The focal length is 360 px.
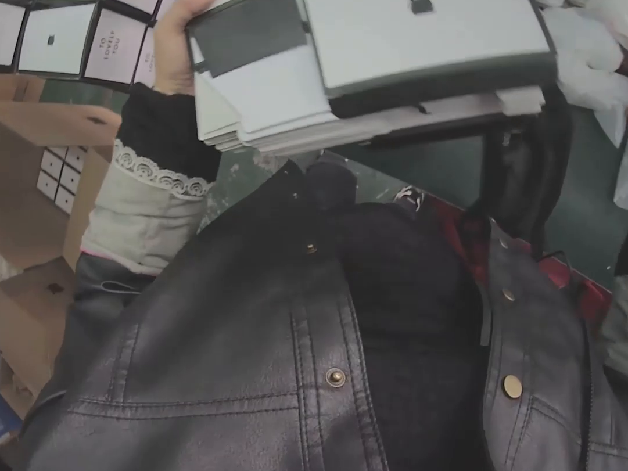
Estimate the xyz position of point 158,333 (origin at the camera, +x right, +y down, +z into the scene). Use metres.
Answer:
(-0.084, 0.055, 0.178)

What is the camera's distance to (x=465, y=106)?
0.719 ft

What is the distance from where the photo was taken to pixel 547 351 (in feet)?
0.64

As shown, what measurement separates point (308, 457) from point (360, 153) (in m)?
0.47

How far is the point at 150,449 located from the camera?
127 mm

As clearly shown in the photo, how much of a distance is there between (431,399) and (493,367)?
0.134ft

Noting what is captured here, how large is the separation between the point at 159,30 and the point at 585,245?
2.216 feet

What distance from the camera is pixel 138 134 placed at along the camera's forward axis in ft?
0.79

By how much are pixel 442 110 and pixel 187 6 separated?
0.19m

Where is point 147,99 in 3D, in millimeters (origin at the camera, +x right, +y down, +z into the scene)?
(-122, -103, 235)

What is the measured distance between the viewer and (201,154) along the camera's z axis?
272 millimetres

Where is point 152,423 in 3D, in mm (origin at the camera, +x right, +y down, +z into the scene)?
(-72, 88, 137)

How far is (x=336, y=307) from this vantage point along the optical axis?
197mm

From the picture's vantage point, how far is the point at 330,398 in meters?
0.16

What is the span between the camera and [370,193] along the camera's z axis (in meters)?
1.17

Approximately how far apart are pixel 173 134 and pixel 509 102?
0.23m

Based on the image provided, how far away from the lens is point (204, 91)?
0.22 meters

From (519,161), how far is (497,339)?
35.9cm
